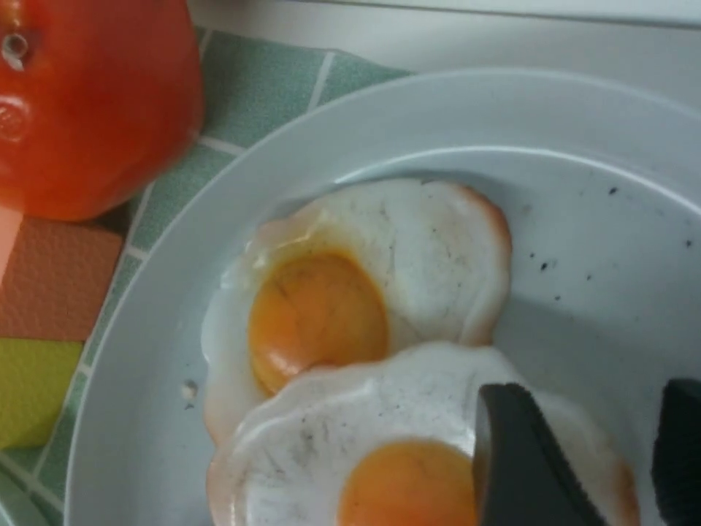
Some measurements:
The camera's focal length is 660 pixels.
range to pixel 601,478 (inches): 4.9
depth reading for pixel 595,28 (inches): 5.8
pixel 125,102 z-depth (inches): 6.5
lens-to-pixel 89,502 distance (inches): 7.1
